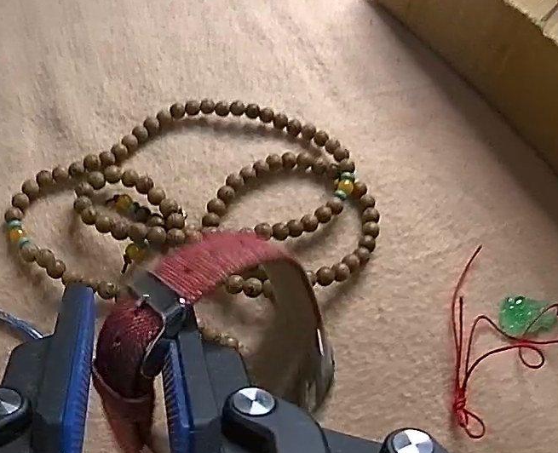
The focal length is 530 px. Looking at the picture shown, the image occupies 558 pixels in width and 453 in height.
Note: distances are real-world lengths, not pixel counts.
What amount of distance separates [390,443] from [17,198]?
0.157 m

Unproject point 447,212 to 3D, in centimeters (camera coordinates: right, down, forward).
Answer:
(7.4, -0.4, 22.1)

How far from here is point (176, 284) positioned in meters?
0.106

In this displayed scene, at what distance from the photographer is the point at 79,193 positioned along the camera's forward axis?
0.605ft

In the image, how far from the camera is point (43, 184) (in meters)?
0.182

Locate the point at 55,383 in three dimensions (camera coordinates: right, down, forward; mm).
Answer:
(-36, 27, 80)

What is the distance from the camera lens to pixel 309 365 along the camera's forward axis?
15.6 cm

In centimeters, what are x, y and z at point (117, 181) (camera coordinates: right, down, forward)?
(-6.1, -1.7, 19.3)

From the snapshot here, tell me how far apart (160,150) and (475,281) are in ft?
0.464

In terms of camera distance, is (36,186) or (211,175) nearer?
(36,186)

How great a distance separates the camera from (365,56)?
0.256 m

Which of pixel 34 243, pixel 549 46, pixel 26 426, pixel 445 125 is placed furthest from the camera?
pixel 445 125

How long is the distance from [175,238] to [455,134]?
14.5 centimetres

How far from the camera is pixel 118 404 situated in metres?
0.106

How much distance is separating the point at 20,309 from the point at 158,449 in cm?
6.8

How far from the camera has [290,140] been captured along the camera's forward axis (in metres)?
0.221

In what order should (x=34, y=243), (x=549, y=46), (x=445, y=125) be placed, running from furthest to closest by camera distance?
(x=445, y=125) > (x=549, y=46) > (x=34, y=243)

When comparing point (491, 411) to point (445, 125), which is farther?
point (445, 125)

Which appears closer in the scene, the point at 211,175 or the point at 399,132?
the point at 211,175

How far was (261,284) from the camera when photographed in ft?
0.599

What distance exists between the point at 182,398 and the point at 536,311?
0.592 ft

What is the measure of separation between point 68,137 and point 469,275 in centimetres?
17.5

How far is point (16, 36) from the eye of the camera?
0.710 ft
